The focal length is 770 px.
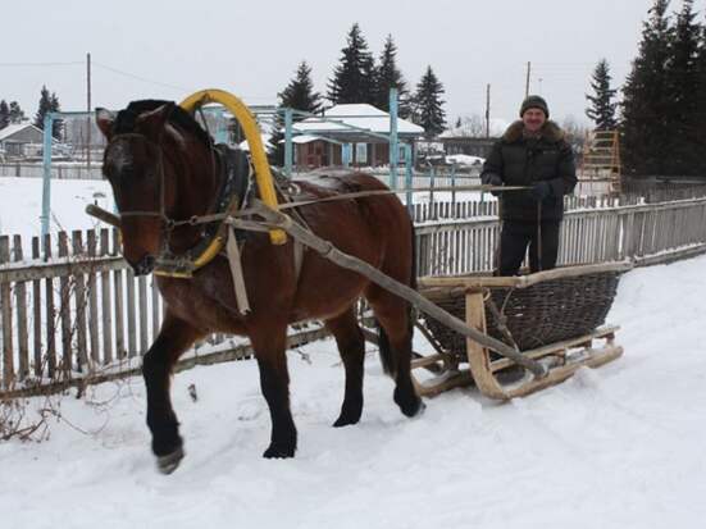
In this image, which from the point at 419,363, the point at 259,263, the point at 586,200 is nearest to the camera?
the point at 259,263

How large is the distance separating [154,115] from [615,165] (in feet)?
87.5

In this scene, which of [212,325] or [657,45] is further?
[657,45]

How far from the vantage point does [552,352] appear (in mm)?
5674

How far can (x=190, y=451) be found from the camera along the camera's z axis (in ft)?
13.6

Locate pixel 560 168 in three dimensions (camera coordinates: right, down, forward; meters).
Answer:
(1.58, -0.73, 5.89)

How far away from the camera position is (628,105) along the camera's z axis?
97.1ft

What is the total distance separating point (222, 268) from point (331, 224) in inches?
37.0

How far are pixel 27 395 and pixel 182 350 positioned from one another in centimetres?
144

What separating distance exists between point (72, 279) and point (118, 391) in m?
0.81

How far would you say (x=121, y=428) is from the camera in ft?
15.3

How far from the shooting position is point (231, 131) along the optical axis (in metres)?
12.3

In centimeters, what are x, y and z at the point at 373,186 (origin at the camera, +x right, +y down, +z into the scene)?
(13, -51, 508)

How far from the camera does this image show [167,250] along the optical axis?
355 cm

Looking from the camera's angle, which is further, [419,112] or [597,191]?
[419,112]

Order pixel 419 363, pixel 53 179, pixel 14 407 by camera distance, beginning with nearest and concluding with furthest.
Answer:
pixel 14 407, pixel 419 363, pixel 53 179

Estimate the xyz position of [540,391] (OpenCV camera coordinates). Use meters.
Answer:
(1.26, 0.86, 5.22)

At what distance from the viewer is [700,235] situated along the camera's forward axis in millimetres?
14686

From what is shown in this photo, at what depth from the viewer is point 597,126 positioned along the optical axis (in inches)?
2275

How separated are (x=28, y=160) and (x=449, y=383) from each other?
51345 millimetres

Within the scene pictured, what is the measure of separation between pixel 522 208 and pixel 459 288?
4.30 ft

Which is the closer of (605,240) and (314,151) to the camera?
(605,240)

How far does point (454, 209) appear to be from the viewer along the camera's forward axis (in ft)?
28.8
